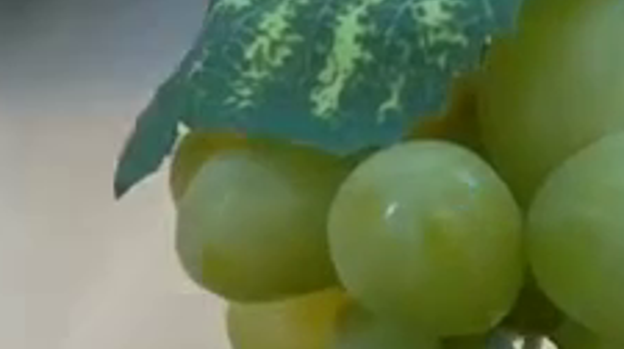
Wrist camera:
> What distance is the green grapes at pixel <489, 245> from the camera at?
approximately 9.1 cm
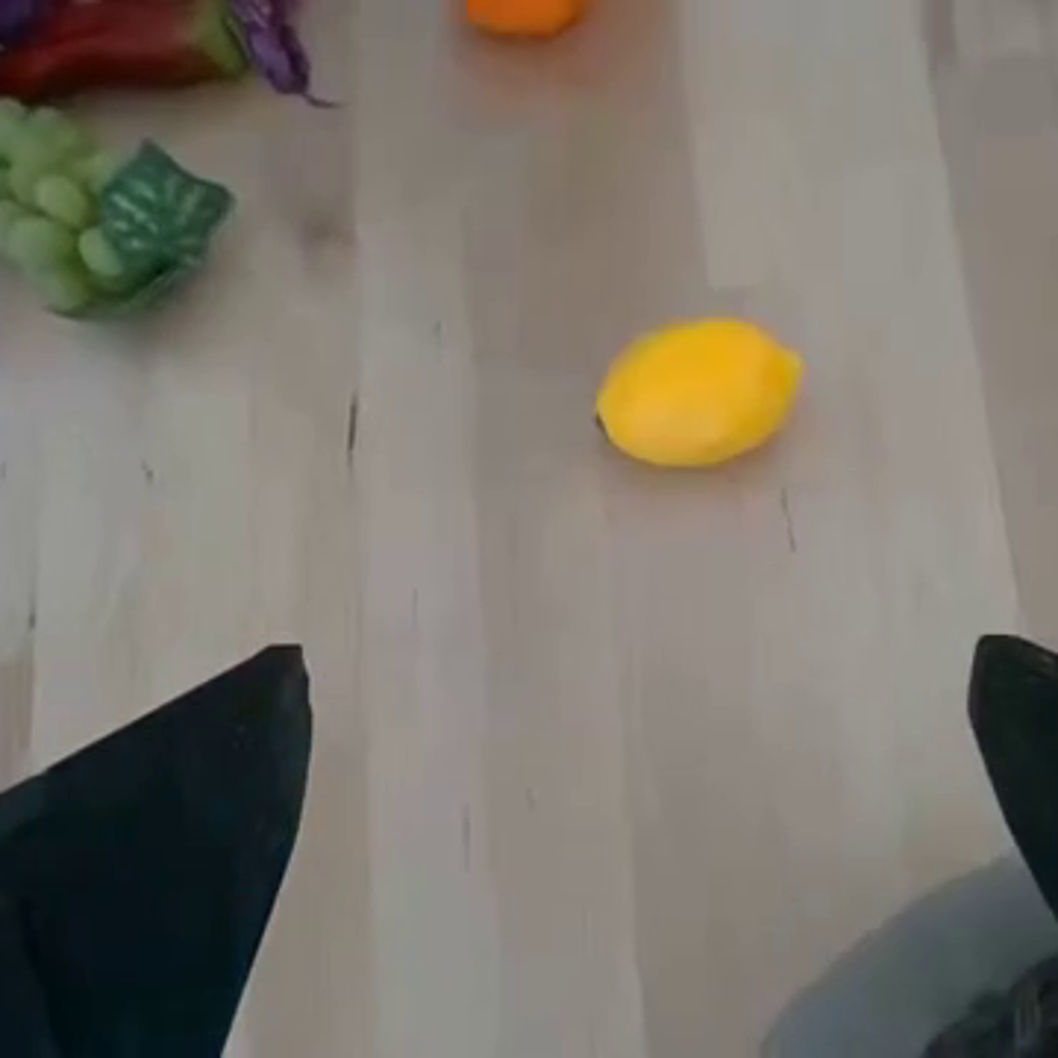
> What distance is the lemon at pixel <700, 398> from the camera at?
approximately 31.7 cm
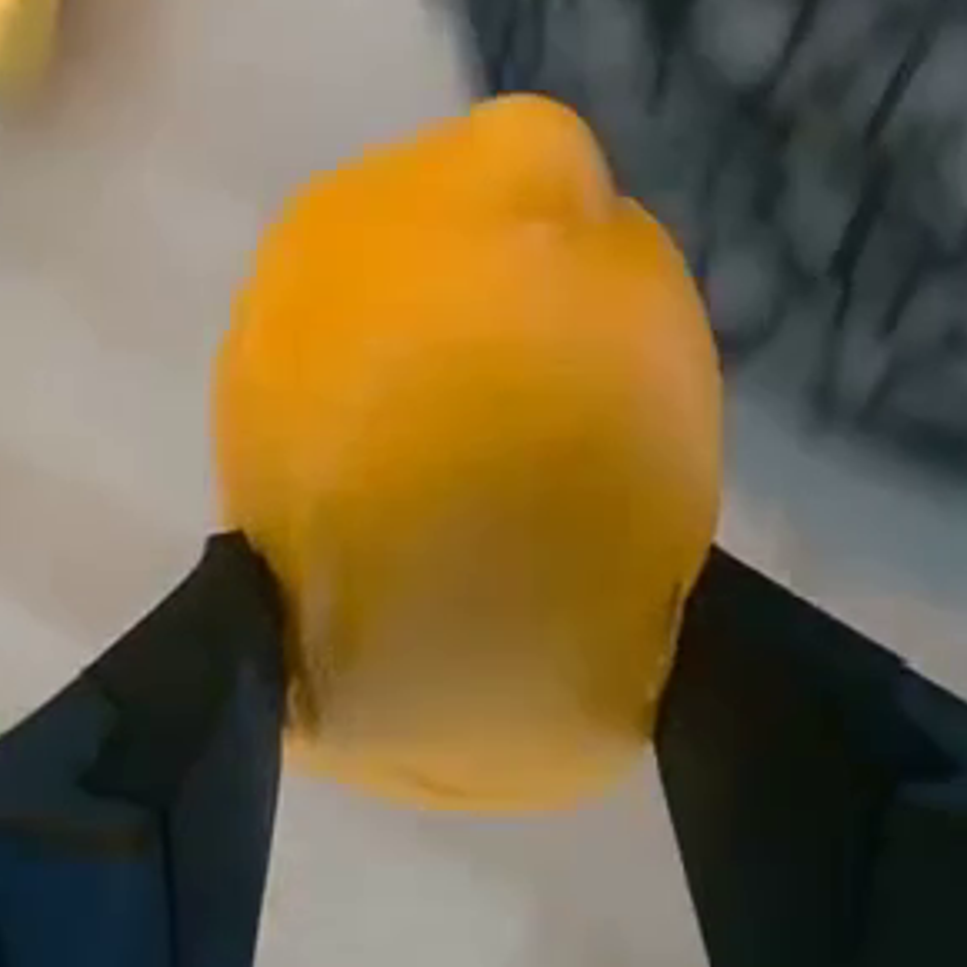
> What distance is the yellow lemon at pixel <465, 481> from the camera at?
approximately 8.4 cm
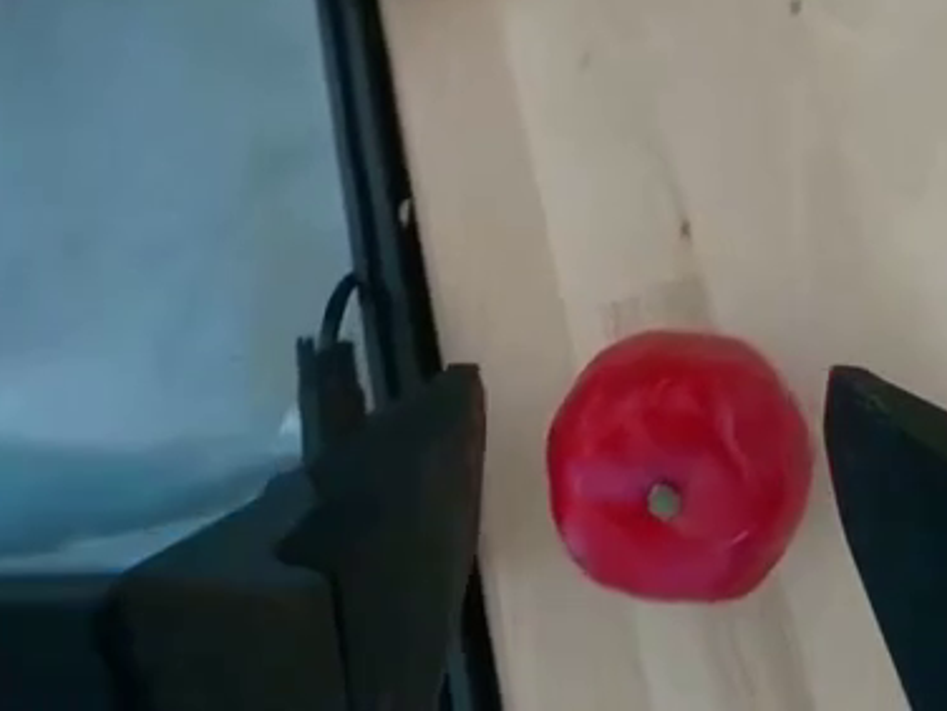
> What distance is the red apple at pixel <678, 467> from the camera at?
approximately 18.4 cm
